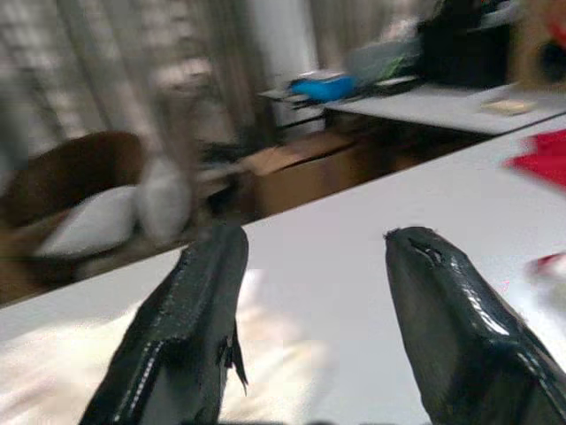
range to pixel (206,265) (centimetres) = 7
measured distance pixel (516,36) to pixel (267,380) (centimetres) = 109
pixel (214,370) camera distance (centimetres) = 7
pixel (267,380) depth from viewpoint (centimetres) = 31
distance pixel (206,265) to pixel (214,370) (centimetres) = 2
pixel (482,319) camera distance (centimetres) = 6
